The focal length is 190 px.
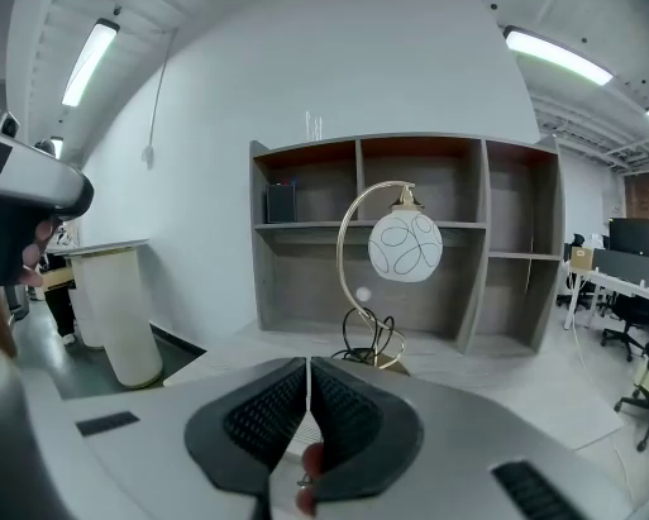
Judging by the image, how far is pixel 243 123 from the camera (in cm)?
66.0

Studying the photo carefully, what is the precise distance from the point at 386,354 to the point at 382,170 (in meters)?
0.513

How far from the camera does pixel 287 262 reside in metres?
0.654

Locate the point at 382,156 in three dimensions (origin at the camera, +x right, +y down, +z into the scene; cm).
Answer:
(17.2, -30.0, 51.4)

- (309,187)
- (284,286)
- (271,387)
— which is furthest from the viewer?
(284,286)

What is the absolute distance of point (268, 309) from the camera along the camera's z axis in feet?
1.984

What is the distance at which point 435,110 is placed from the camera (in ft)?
1.509

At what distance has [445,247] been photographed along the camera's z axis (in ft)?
1.683

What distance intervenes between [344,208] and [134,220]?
148.7 centimetres

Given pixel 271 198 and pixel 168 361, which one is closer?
pixel 271 198

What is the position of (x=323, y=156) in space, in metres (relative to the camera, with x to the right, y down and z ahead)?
(0.000, -0.300, 0.519)

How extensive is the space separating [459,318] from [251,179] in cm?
72.3

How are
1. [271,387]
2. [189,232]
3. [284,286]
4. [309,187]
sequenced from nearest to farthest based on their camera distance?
[271,387], [309,187], [284,286], [189,232]

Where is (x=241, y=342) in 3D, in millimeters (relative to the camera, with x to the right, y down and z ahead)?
(-240, 239, 496)

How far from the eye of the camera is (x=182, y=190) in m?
0.817

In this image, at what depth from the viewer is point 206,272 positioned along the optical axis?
2.748ft

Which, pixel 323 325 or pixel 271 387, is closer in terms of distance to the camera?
pixel 271 387

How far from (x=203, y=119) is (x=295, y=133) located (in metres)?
0.569

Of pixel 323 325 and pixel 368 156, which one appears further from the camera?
pixel 323 325

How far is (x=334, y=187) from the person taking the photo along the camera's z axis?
575mm

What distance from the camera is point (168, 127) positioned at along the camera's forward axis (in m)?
0.806

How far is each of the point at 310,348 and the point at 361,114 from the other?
2.355 feet

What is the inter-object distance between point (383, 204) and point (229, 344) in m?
0.606
